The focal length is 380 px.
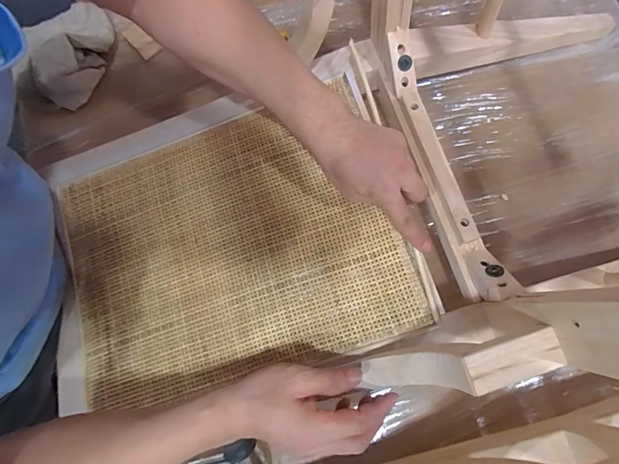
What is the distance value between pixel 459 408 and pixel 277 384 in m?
0.250

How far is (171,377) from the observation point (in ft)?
1.581

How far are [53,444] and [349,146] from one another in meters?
0.379

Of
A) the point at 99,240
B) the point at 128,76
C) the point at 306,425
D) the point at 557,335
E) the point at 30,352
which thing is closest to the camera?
the point at 557,335

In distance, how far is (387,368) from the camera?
14.94 inches

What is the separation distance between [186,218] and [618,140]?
64.5 centimetres

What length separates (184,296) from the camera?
19.78 inches

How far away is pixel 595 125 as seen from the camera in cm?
53.6

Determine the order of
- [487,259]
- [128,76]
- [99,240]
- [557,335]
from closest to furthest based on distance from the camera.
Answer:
[557,335] → [487,259] → [99,240] → [128,76]

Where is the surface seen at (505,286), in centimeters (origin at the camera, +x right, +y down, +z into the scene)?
(19.9, 5.5, 36.5)

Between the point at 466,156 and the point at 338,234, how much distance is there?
24.8 centimetres

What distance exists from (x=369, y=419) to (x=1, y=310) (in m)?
0.307

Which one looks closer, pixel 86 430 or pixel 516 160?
pixel 86 430

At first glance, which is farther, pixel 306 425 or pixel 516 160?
pixel 516 160

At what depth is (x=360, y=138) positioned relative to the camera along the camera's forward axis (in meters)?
0.381

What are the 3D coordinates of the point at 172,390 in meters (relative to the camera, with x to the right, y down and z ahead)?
(-0.164, 0.193, 0.476)

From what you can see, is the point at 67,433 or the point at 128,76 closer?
the point at 67,433

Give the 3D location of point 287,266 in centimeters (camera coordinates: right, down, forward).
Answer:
(-2.6, 4.3, 47.2)

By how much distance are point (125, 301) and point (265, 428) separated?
11.03 inches

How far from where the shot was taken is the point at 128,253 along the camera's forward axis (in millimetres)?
539

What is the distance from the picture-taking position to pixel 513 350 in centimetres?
26.9

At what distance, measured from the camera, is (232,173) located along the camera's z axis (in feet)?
1.706

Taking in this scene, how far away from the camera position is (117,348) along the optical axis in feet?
1.684
